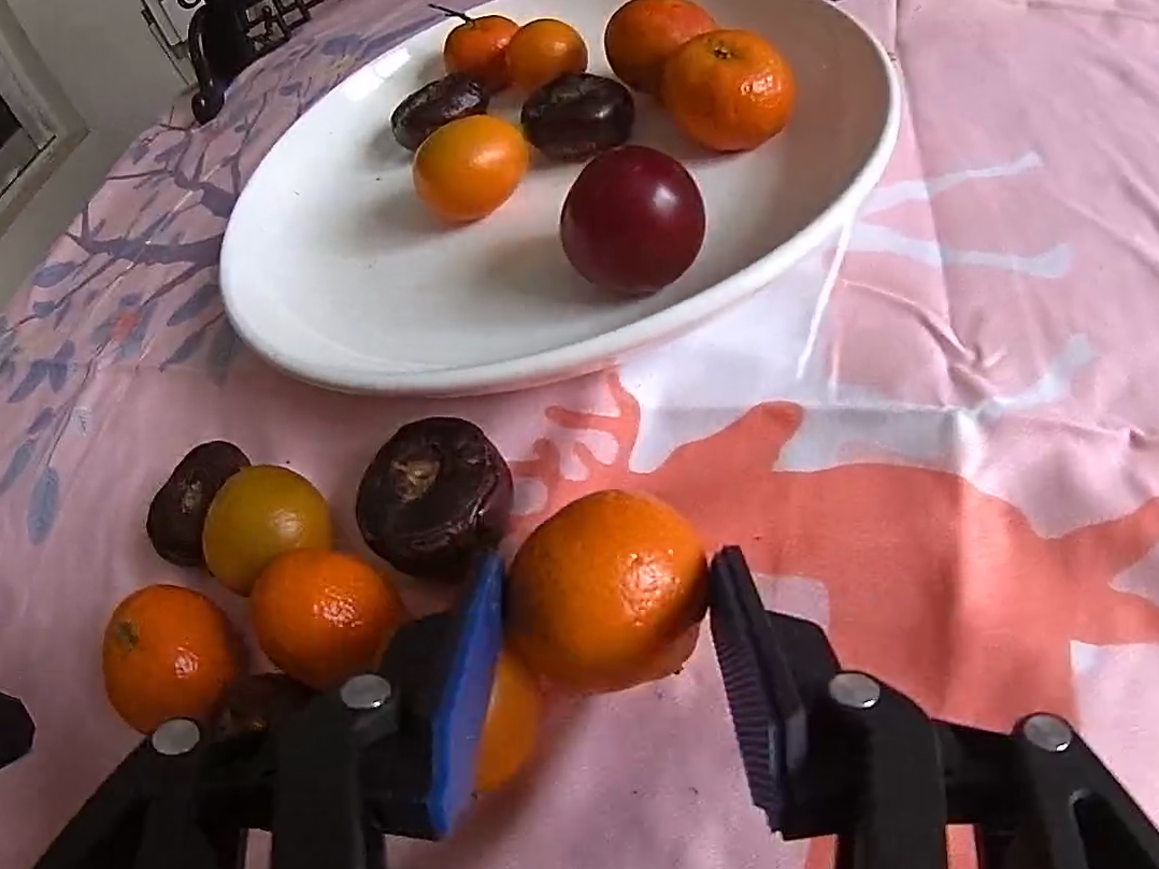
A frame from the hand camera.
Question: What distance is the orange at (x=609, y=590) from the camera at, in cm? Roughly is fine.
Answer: 11 cm

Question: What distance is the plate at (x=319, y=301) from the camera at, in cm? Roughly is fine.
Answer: 21 cm

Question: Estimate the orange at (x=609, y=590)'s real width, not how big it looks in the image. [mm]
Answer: 34 mm

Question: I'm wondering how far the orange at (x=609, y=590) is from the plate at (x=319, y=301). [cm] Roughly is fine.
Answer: 16 cm

